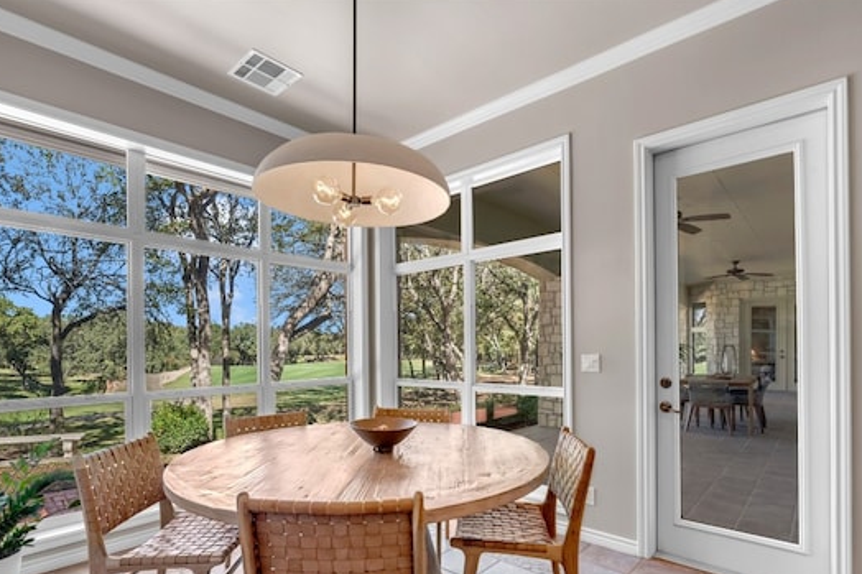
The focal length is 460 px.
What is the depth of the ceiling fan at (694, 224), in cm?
260.2
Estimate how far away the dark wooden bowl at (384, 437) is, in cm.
190.8
